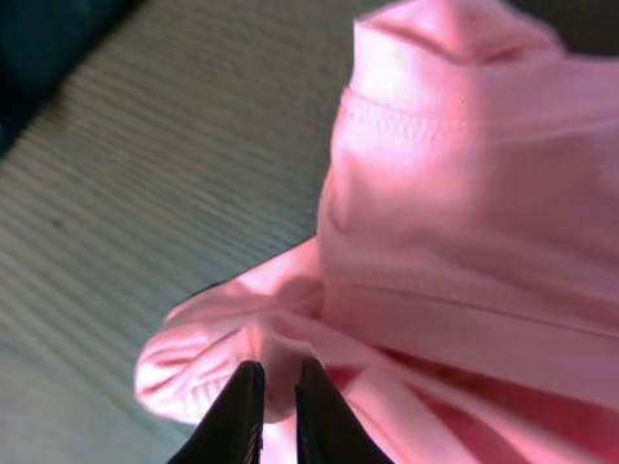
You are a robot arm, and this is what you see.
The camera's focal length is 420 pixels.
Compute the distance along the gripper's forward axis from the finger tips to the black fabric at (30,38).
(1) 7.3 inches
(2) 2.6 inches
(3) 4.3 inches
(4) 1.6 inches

(2) 2.6 inches

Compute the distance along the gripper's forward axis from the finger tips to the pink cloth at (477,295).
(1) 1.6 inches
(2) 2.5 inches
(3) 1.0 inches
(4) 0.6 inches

(4) 0.6 inches

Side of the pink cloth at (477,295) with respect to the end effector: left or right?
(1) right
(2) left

(1) right

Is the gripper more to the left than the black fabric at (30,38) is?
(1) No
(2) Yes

(1) No

